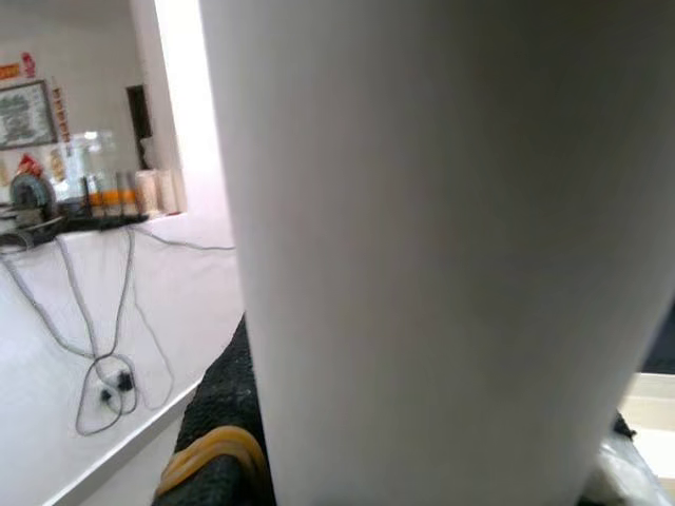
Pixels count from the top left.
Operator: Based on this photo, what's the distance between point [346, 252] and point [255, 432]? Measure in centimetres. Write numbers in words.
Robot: three centimetres
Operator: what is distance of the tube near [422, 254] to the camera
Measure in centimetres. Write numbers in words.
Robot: five centimetres
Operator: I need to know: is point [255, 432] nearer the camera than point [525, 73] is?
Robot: no
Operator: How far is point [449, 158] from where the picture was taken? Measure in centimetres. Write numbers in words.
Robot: four centimetres
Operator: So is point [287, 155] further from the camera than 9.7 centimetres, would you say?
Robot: no
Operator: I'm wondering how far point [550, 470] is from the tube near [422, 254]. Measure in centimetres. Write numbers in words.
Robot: three centimetres
